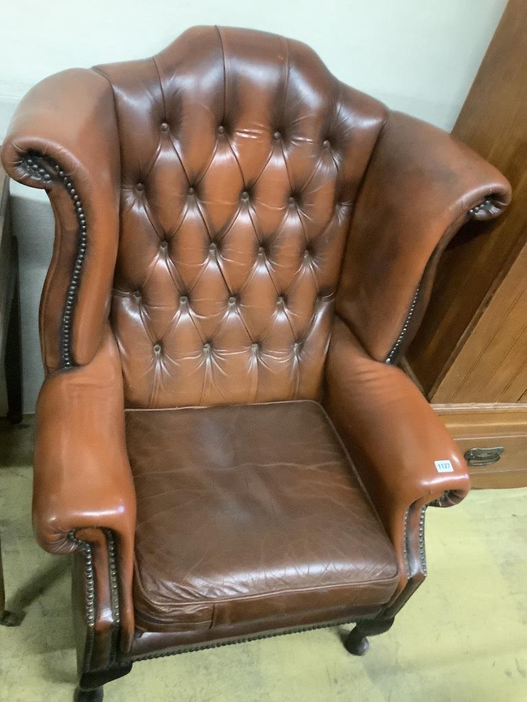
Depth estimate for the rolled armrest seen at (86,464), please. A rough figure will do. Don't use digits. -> Four feet.
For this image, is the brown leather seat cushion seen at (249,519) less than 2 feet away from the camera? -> Nope.
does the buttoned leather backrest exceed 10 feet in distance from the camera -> Nope.
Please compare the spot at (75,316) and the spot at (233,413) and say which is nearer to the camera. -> The spot at (75,316).
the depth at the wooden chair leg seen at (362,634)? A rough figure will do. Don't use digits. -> Five feet.
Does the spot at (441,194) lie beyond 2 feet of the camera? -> Yep.
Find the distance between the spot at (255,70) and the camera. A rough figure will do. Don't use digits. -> Five feet.
